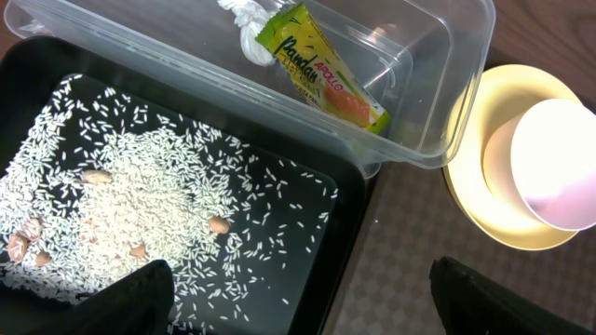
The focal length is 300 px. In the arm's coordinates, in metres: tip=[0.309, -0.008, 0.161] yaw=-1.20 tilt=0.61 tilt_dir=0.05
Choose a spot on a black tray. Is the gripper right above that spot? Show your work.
Black tray: at (42, 60)
Going straight down, the gripper lands at: (254, 229)
Gap right in the picture ≈ -0.159 m
Gap up in the picture ≈ 0.124 m
Picture right, in the arm's axes = (cos(yaw), sin(yaw)) = (cos(-1.20), sin(-1.20)) = (0.362, -0.932)
Picture up, in the arm's axes = (-sin(yaw), cos(yaw)) = (0.932, 0.362)
Move = gap right · picture right + gap up · picture up = -0.159 · (0.362, -0.932) + 0.124 · (0.932, 0.362) = (0.058, 0.193) m
Target = tip + move = (0.309, -0.008) + (0.058, 0.193) = (0.367, 0.185) m
Length of the move = √(0.058² + 0.193²) = 0.202 m
Lined up (within 0.02 m)? 0.202 ≥ 0.02, so no
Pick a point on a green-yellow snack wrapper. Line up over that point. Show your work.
Green-yellow snack wrapper: at (292, 38)
Going straight down, the gripper lands at: (254, 229)
Gap right in the picture ≈ 0.021 m
Gap up in the picture ≈ 0.147 m
Picture right, in the arm's axes = (cos(yaw), sin(yaw)) = (cos(-1.20), sin(-1.20)) = (0.362, -0.932)
Picture up, in the arm's axes = (-sin(yaw), cos(yaw)) = (0.932, 0.362)
Move = gap right · picture right + gap up · picture up = 0.021 · (0.362, -0.932) + 0.147 · (0.932, 0.362) = (0.145, 0.034) m
Target = tip + move = (0.309, -0.008) + (0.145, 0.034) = (0.454, 0.026) m
Length of the move = √(0.145² + 0.034²) = 0.149 m
Lined up already (within 0.02 m)? 0.149 ≥ 0.02, so no
